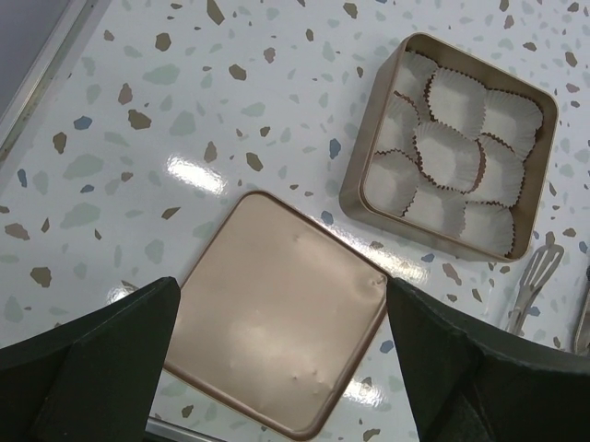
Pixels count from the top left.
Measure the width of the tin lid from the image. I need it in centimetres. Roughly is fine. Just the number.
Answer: 18
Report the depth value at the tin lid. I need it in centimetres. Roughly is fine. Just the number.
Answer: 35
